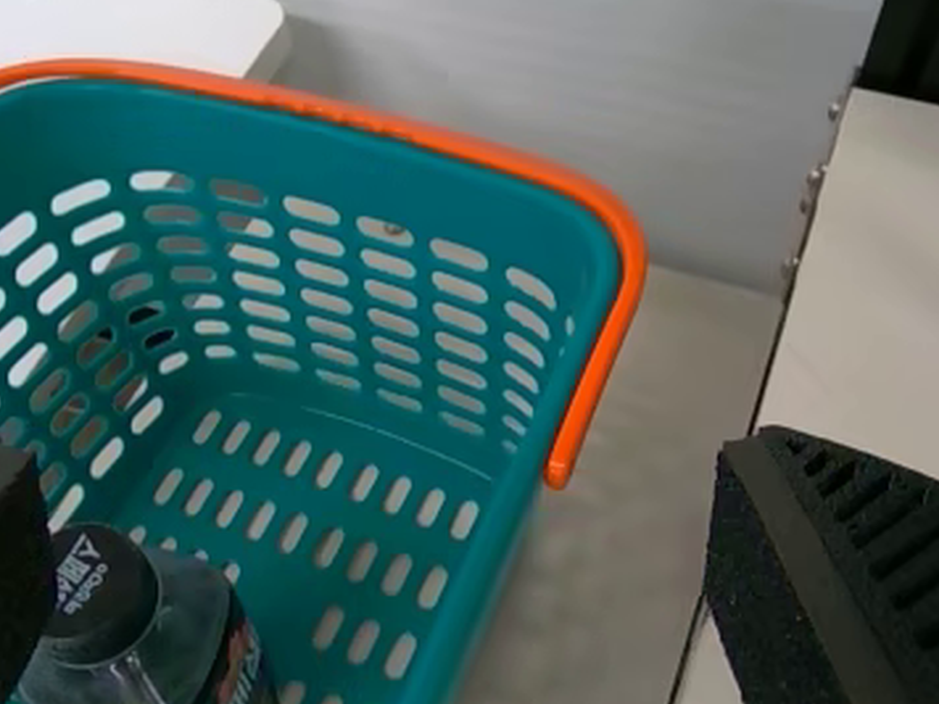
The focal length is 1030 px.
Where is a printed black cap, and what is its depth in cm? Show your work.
Position in the image: (106, 581)
Opposite edges: (95, 662), (109, 528)
Size in the image = √((109 - 95)² + (662 - 528)²) = 135 px
Real size ≈ 3.9 cm
Depth = focal length × real size / size in the image = 1030 × 3.9 / 135 = 29.8 cm
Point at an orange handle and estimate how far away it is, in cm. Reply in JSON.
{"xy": [563, 180], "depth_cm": 35.6}
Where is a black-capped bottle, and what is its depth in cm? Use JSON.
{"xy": [146, 668], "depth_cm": 32.1}
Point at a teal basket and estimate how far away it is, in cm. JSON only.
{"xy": [294, 338], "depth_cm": 49.8}
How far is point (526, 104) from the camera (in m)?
0.74
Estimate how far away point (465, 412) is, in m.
0.48
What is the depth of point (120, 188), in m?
0.44
